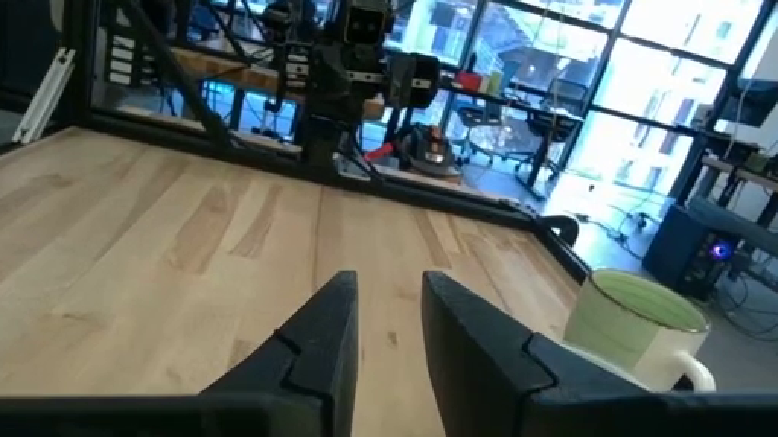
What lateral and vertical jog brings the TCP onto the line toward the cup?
7.3 in right and 5.4 in down should do it.
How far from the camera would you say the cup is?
I'd estimate 13.5 in.
